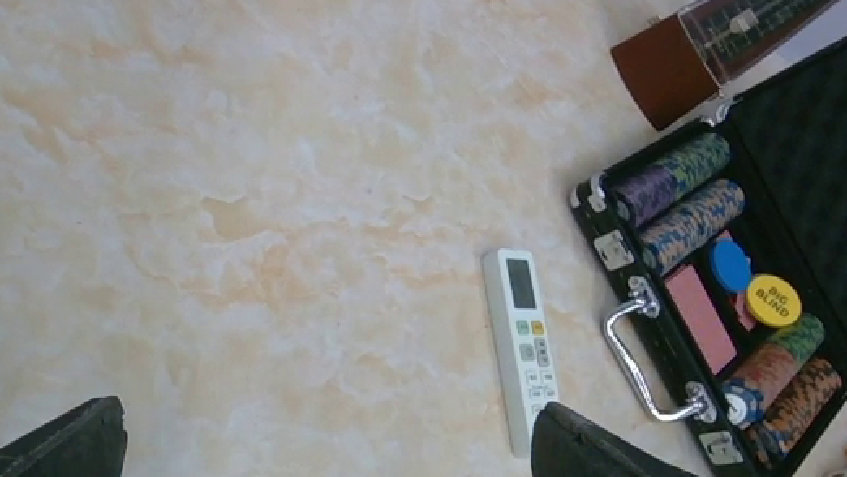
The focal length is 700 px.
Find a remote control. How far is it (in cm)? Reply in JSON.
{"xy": [508, 265], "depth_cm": 51.0}
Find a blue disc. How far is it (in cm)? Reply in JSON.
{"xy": [732, 273], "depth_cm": 62.9}
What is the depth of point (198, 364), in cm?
39.6
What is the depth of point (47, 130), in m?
0.388
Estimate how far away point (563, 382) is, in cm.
53.0
